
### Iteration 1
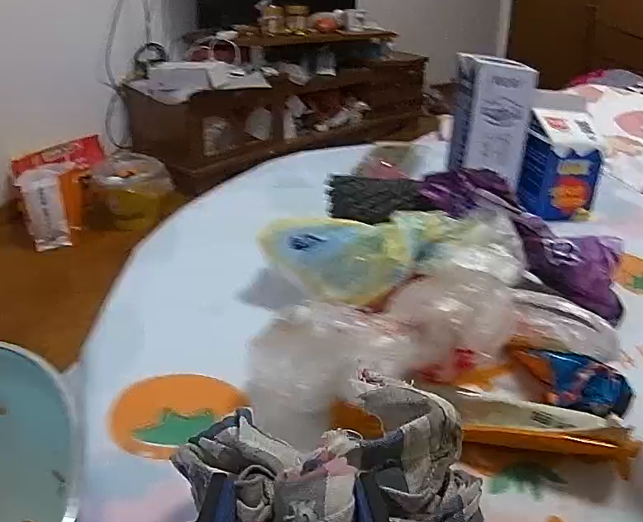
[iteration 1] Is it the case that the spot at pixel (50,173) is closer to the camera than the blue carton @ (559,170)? No.

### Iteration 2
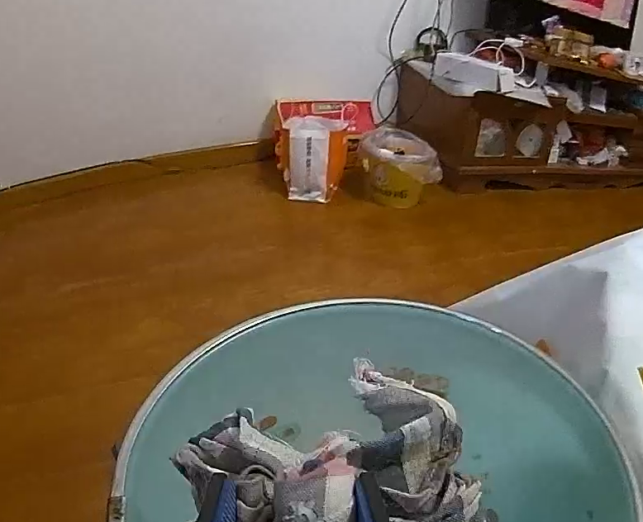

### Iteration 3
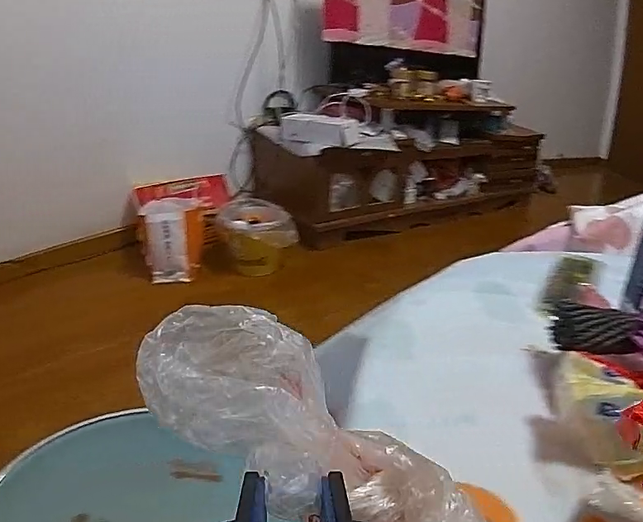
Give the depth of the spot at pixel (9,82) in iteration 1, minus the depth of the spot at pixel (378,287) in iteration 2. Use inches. 9 in.

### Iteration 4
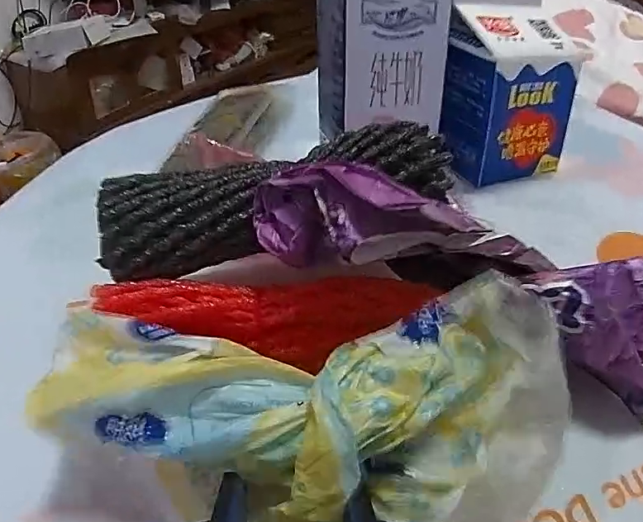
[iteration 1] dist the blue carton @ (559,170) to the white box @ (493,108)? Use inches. 3 in.
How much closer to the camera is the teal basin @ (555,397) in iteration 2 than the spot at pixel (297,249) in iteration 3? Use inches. 69 in.
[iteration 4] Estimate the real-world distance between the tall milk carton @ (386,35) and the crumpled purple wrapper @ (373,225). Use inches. 5 in.
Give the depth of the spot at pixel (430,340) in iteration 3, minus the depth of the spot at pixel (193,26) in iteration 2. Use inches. -51 in.
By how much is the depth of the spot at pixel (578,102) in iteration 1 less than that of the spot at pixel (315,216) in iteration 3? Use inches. 59 in.
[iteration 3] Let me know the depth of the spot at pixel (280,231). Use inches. 68 in.
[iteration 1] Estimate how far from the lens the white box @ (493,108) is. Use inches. 15 in.
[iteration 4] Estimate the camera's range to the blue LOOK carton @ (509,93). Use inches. 9 in.
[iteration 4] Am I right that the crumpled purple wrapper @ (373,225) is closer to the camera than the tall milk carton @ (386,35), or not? Yes.
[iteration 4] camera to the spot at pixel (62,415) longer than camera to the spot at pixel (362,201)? No.
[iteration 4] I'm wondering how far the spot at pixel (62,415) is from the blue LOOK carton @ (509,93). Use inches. 9 in.
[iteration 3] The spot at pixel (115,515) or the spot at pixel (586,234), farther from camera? The spot at pixel (586,234).
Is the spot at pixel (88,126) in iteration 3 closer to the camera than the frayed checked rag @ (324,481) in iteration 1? No.
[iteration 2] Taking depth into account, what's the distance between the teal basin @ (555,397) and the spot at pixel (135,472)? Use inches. 8 in.
